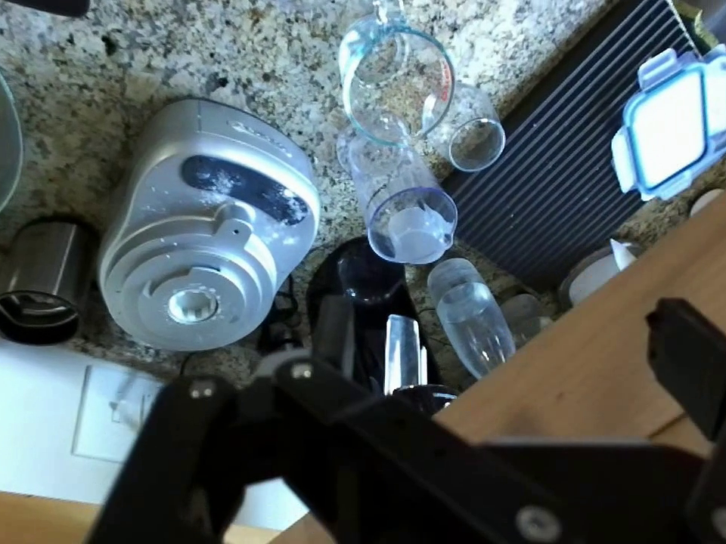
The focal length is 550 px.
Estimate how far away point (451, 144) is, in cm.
63.1
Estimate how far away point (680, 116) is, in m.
0.773
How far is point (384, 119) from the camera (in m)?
0.684
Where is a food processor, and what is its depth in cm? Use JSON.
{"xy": [209, 226], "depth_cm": 55.8}
